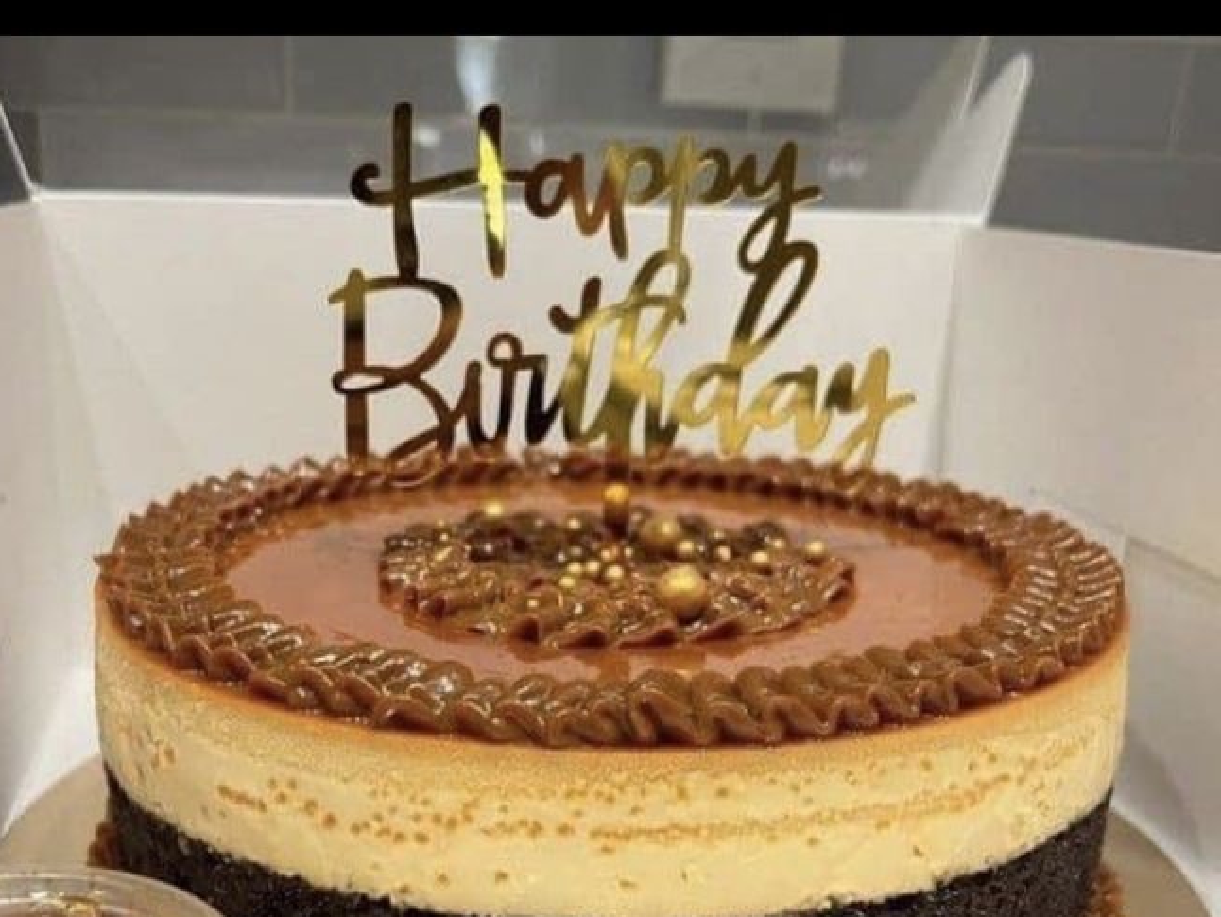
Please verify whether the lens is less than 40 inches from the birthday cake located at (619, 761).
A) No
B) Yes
B

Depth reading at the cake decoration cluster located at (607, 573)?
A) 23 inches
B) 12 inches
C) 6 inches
A

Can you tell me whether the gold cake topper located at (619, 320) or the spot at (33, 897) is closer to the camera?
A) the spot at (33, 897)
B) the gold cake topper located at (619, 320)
A

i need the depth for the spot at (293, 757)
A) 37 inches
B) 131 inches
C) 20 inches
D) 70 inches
C

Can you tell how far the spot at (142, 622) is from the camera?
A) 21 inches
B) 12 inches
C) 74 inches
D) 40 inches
A

